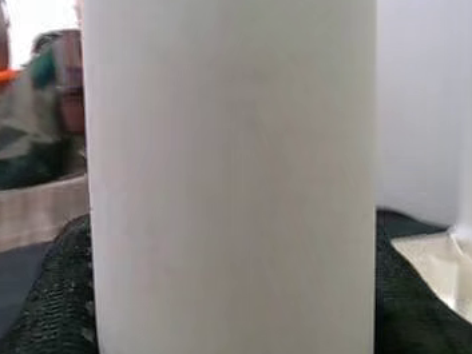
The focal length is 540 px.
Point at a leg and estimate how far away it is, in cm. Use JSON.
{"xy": [231, 159], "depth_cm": 5.4}
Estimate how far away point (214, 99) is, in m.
0.05
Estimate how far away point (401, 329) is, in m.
0.06
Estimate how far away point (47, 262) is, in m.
0.07
